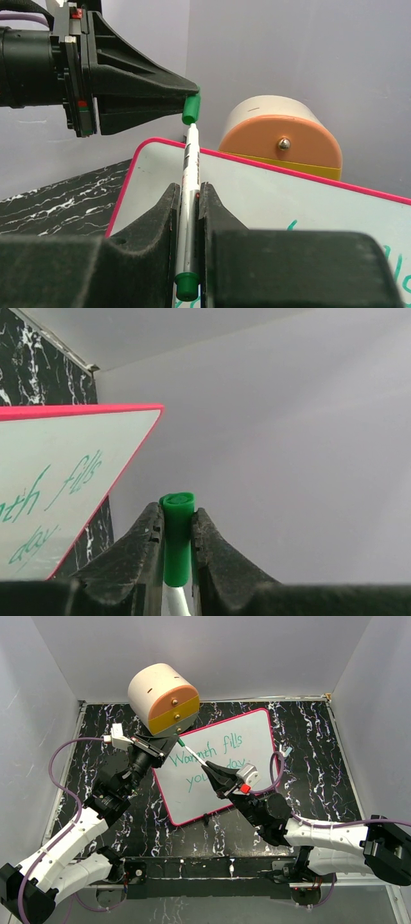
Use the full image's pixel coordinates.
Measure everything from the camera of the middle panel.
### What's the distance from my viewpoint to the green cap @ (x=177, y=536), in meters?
0.141 meters

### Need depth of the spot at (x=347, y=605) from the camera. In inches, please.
1.3 inches

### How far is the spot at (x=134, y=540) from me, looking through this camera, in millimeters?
105 millimeters

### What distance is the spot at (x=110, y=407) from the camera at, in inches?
12.0 inches

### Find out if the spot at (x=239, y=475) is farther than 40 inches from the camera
no

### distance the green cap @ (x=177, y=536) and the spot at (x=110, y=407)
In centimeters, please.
19.0 centimeters

